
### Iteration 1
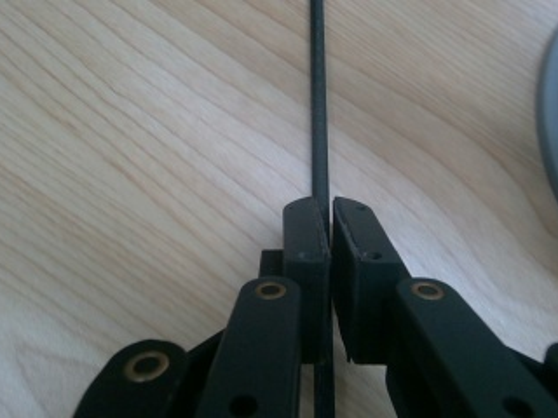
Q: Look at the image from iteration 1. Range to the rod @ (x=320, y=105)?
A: Its depth is about 12.5 centimetres.

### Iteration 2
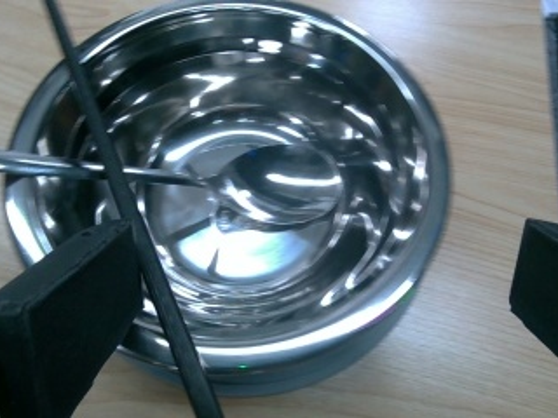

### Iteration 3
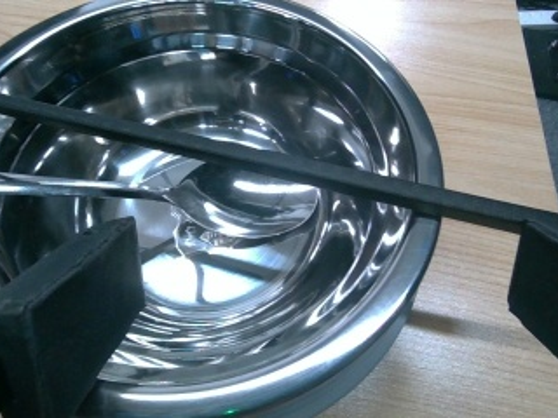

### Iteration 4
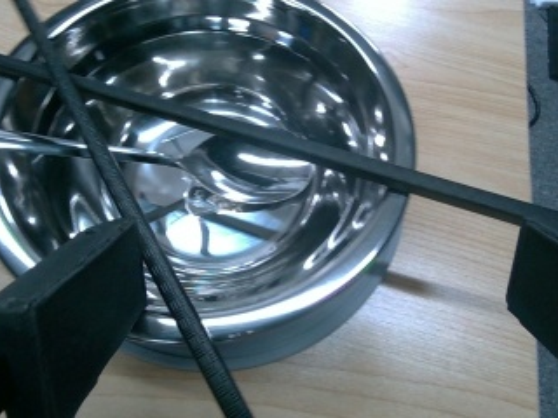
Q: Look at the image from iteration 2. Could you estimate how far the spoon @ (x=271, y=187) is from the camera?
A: I'd say 14.9 centimetres.
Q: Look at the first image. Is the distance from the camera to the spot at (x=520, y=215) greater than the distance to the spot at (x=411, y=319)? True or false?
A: true
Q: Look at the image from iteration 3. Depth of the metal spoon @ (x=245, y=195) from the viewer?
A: I'd say 13.3 centimetres.
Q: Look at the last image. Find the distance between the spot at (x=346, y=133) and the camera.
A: Looks like 14.7 centimetres.
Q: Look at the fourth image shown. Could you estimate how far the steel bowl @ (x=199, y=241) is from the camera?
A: Its depth is about 15.1 centimetres.
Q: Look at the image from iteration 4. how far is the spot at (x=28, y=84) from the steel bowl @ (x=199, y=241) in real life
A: It comes to 7.8 centimetres.
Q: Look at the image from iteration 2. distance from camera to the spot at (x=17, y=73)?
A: Close to 19.2 centimetres.
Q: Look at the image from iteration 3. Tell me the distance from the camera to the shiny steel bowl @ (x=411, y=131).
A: It's 10.8 centimetres away.
